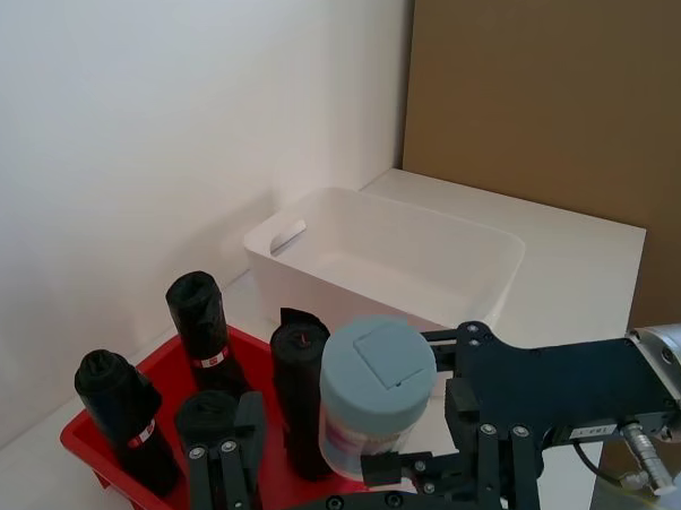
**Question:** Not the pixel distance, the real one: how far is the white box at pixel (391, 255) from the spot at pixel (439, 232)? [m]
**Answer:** About 0.086 meters, straight-line.

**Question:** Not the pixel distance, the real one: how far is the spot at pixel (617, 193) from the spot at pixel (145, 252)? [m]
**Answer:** About 0.765 meters, straight-line.

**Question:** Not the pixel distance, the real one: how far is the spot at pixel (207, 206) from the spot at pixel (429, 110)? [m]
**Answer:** About 0.524 meters, straight-line.

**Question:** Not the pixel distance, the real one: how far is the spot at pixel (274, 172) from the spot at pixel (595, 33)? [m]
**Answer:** About 0.547 meters, straight-line.

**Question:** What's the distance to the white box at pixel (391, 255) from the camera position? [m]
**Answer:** Somewhere near 0.647 meters.

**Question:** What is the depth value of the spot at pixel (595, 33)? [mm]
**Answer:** Roughly 693 millimeters from the viewpoint.

